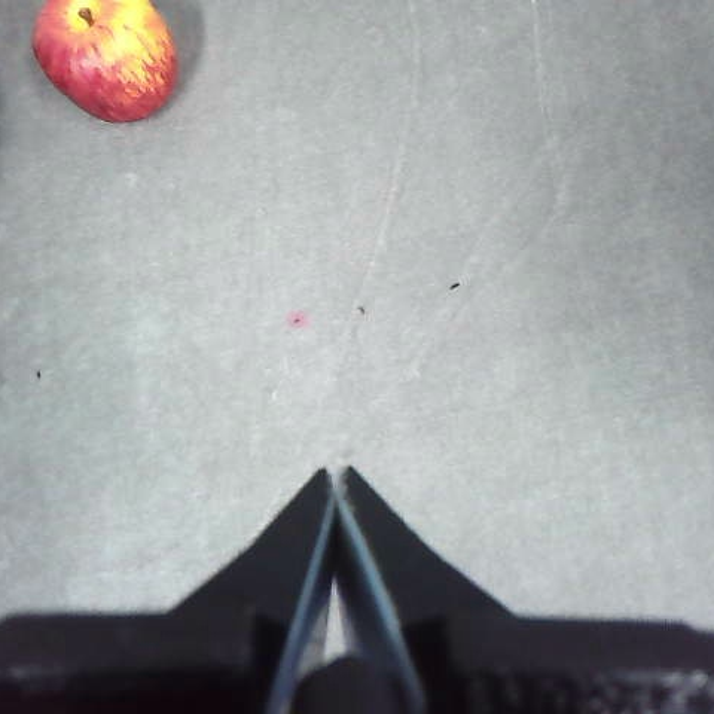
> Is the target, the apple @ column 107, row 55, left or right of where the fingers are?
Left, no doubt.
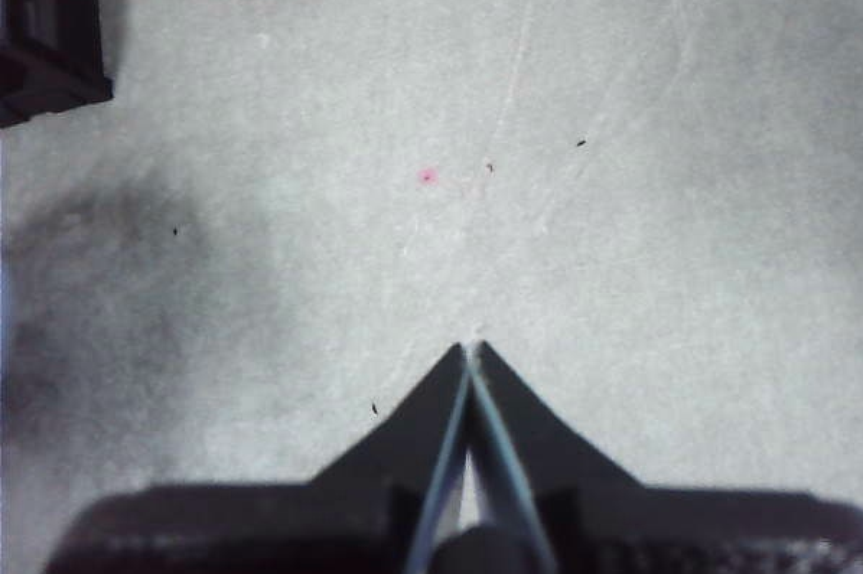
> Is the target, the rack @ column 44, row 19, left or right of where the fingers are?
Left, no doubt.
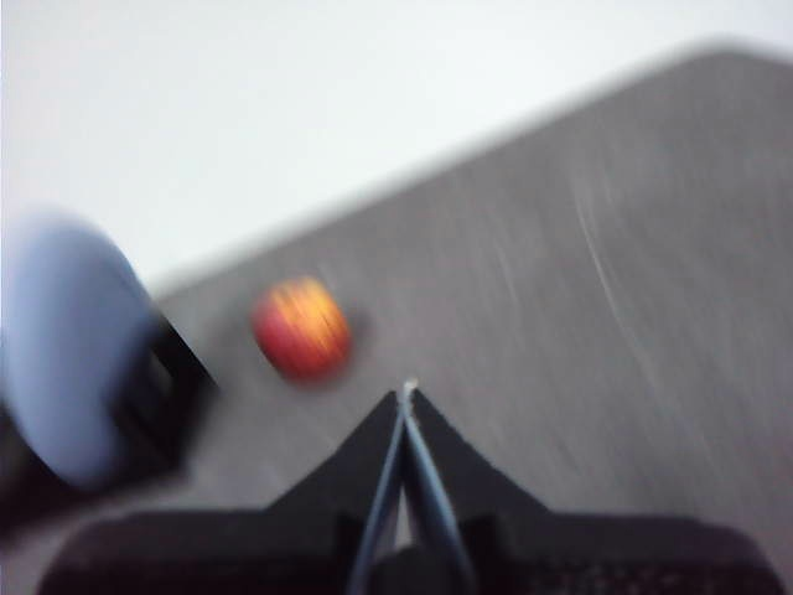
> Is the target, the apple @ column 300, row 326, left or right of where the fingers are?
Left, no doubt.
